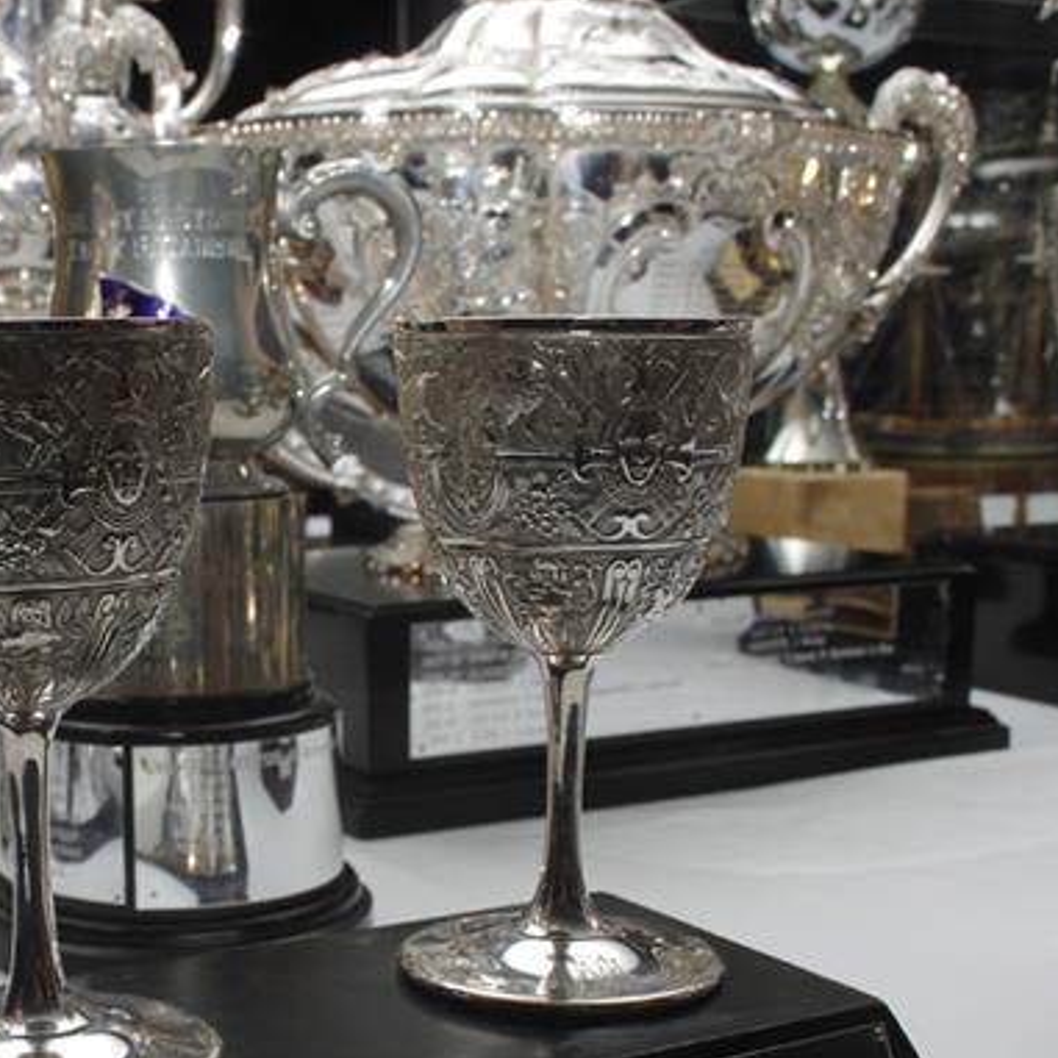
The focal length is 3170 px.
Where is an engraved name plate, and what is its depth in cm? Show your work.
Pixel: (656, 676)
Edge pixels: (406, 698), (939, 659)
Size in the image = sqrt((939 - 406)**2 + (698 - 659)**2) = 534 px
Real size ~ 18.7 cm
Distance from the camera = focal length * real size / size in the image = 3170 * 18.7 / 534 = 111.0 cm
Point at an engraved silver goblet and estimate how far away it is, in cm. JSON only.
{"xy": [18, 631], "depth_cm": 57.2}
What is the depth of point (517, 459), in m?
0.614
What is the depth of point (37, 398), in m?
0.556
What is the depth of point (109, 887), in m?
0.836
